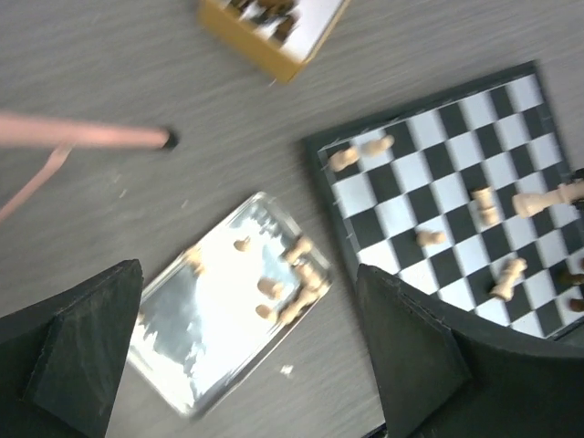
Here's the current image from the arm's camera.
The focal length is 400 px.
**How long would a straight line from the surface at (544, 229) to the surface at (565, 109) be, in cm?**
16.8 centimeters

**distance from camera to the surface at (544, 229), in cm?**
47.9 centimeters

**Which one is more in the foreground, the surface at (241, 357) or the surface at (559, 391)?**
the surface at (559, 391)

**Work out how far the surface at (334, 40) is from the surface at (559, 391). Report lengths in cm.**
42.6 centimeters

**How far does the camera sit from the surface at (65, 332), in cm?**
8.4 centimeters

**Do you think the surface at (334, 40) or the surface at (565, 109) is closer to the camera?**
the surface at (334, 40)

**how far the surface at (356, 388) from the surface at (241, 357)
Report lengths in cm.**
12.8 centimeters

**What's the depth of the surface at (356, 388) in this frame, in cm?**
41.1 centimeters

